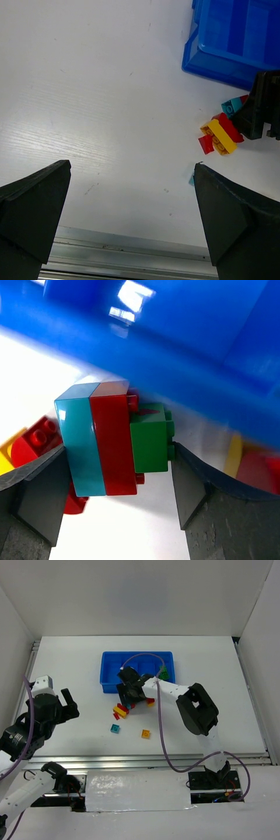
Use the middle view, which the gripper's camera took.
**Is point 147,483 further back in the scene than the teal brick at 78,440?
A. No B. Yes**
B. Yes

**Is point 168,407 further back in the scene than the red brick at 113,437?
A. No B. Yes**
B. Yes

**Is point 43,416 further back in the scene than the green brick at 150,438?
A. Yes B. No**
A. Yes

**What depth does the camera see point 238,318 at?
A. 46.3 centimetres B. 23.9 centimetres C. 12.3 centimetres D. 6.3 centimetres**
C. 12.3 centimetres

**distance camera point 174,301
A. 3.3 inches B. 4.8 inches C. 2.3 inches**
B. 4.8 inches

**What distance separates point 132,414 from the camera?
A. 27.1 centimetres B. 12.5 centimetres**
B. 12.5 centimetres

